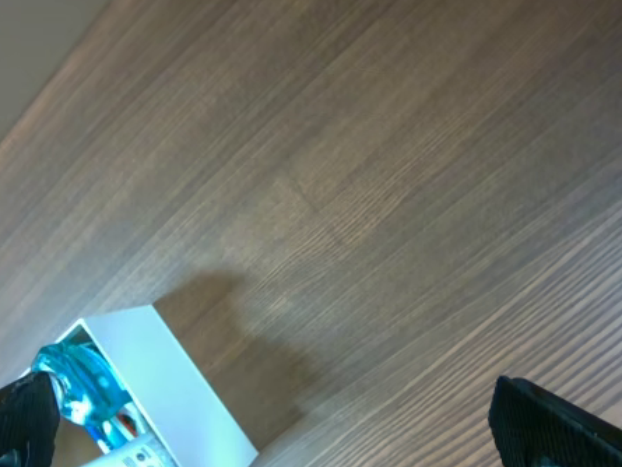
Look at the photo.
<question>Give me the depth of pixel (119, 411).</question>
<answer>approximately 13.9 in</answer>
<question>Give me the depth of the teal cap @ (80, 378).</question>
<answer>approximately 13.3 in</answer>
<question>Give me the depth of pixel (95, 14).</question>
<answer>approximately 19.4 in</answer>
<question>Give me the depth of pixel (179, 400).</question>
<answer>approximately 15.5 in</answer>
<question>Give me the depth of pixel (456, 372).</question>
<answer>approximately 15.5 in</answer>
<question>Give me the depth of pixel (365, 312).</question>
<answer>approximately 16.3 in</answer>
